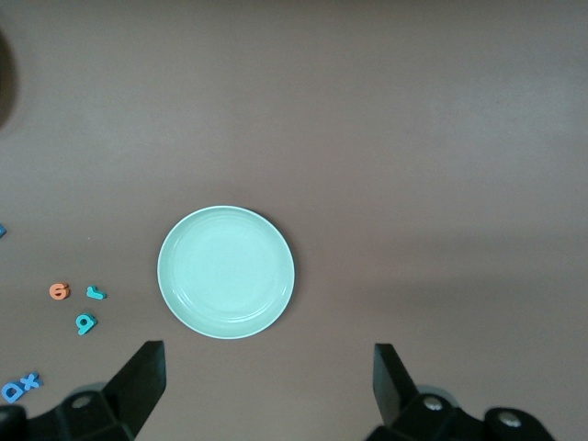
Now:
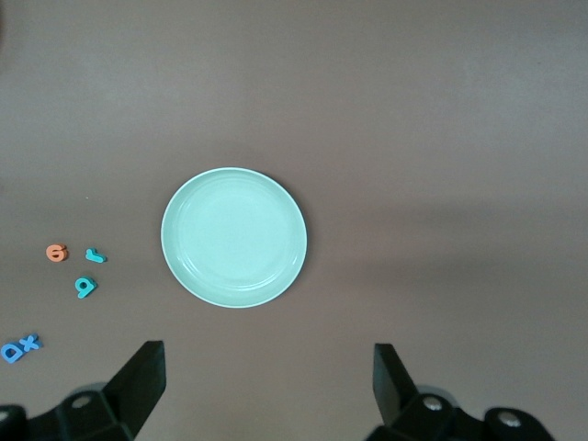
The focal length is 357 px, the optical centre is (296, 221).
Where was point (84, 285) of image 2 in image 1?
[84, 321]
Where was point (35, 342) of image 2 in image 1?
[35, 380]
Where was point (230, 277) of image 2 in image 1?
[223, 310]
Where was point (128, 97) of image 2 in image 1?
[127, 146]
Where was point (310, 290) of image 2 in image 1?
[301, 320]
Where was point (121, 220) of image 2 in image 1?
[120, 258]
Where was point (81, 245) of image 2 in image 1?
[82, 283]
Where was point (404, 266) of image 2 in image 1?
[389, 293]
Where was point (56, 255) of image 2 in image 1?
[59, 294]
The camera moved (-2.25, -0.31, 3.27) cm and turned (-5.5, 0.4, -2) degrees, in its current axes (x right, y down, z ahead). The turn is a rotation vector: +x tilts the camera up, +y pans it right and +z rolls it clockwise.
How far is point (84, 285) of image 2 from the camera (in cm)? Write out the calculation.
In image 1: (84, 321)
Lens distortion: small
With the camera's turn undone = (84, 321) rotated by (5.5, -0.4, 2) degrees = (82, 278)
Disparity in y = 278 - 285 = -7 px, too small to triangulate
Estimated depth: about 52.9 cm
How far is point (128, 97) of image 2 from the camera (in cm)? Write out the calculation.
In image 1: (127, 146)
Lens distortion: small
With the camera's turn undone = (127, 146) rotated by (5.5, -0.4, 2) degrees = (123, 103)
Disparity in y = 103 - 97 = 6 px, too small to triangulate
Estimated depth: about 46.6 cm
